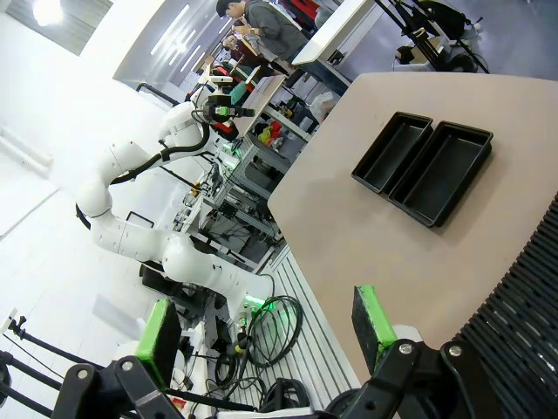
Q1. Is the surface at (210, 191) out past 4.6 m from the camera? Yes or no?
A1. no

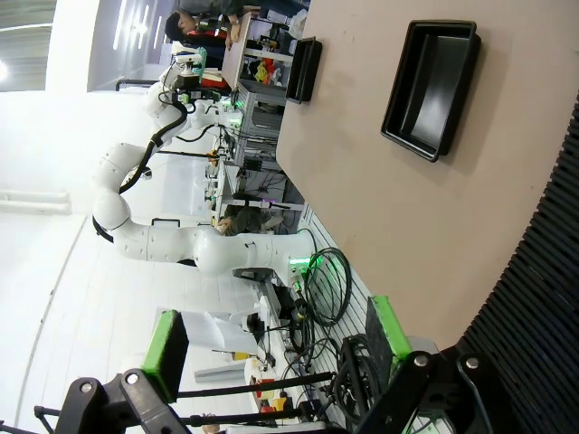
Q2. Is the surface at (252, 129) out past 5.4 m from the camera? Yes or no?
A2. no

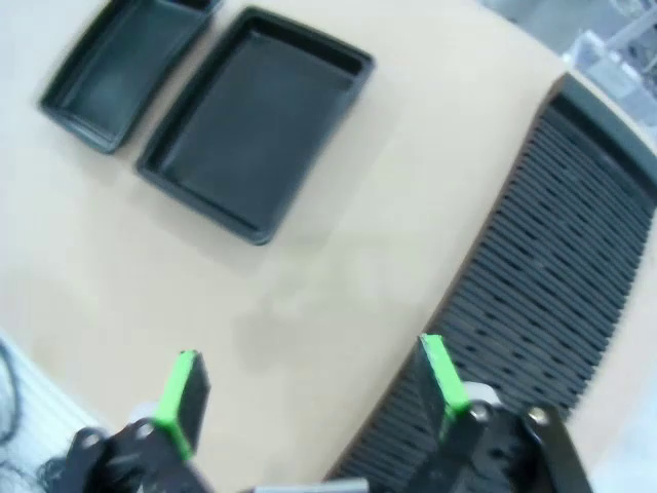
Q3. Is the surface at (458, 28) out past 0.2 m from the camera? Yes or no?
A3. yes

